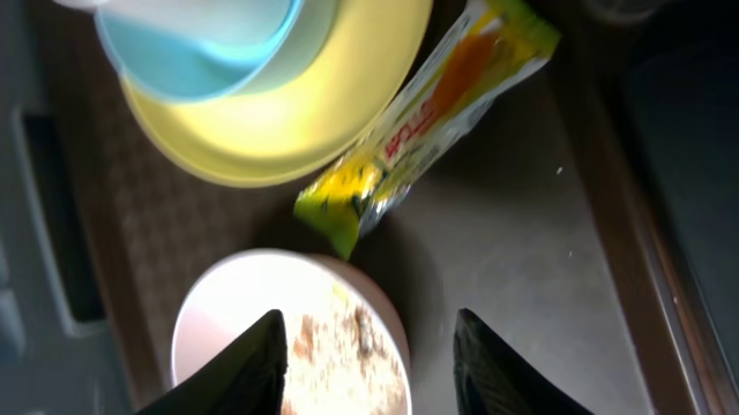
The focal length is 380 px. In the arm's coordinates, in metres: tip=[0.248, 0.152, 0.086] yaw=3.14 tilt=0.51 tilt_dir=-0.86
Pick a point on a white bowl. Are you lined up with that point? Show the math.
White bowl: pixel (266, 280)
Going straight down, the gripper lands at: (432, 268)
Offset right in the image ≈ -0.078 m
Offset up in the image ≈ -0.007 m
Image right, in the arm's axes = (cos(yaw), sin(yaw)) = (cos(3.14), sin(3.14)) = (-1.000, 0.002)
Image up, in the arm's axes = (-sin(yaw), cos(yaw)) = (-0.002, -1.000)
Move = offset right × image right + offset up × image up = -0.078 × (-1.000, 0.002) + (-0.007) × (-0.002, -1.000) = (0.078, 0.007) m
Target = tip + move = (0.248, 0.152) + (0.078, 0.007) = (0.326, 0.159) m
Distance to move = √(0.078² + 0.007²) = 0.078 m
Lined up (within 0.02 m)? 0.078 ≥ 0.02, so no
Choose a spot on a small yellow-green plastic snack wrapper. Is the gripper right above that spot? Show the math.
Small yellow-green plastic snack wrapper: pixel (497, 46)
Going straight down, the gripper lands at: (432, 268)
Offset right in the image ≈ 0.029 m
Offset up in the image ≈ 0.097 m
Image right, in the arm's axes = (cos(yaw), sin(yaw)) = (cos(3.14), sin(3.14)) = (-1.000, 0.002)
Image up, in the arm's axes = (-sin(yaw), cos(yaw)) = (-0.002, -1.000)
Move = offset right × image right + offset up × image up = 0.029 × (-1.000, 0.002) + 0.097 × (-0.002, -1.000) = (-0.029, -0.097) m
Target = tip + move = (0.248, 0.152) + (-0.029, -0.097) = (0.219, 0.055) m
Distance to move = √((-0.029)² + (-0.097)²) = 0.101 m
Lined up (within 0.02 m)? 0.101 ≥ 0.02, so no
